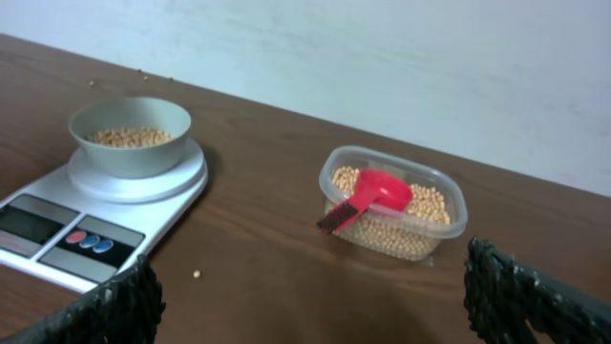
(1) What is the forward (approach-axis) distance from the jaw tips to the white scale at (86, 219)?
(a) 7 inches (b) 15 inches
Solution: (a) 7 inches
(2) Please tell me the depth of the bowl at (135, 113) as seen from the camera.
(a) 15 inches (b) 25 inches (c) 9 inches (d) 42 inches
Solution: (a) 15 inches
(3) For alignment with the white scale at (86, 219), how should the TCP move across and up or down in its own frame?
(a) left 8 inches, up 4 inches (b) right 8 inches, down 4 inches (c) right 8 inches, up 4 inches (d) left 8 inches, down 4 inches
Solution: (d) left 8 inches, down 4 inches
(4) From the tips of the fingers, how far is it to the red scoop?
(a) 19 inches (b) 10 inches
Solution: (b) 10 inches
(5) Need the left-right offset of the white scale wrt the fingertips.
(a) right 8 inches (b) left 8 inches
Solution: (b) left 8 inches
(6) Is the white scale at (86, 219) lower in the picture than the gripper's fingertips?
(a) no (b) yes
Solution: (a) no
